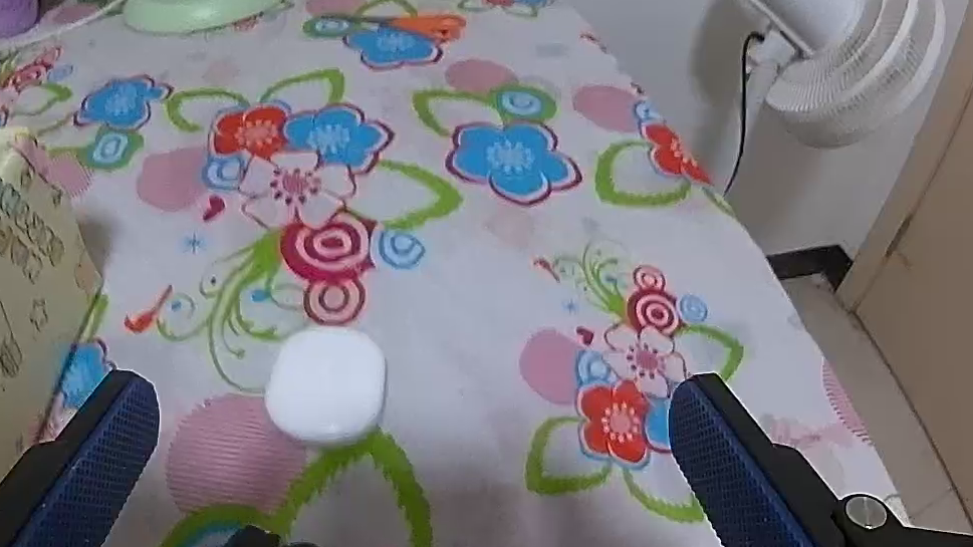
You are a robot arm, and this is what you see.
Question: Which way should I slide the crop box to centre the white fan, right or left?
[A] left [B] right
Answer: [B] right

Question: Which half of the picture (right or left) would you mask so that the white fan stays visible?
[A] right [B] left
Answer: [B] left

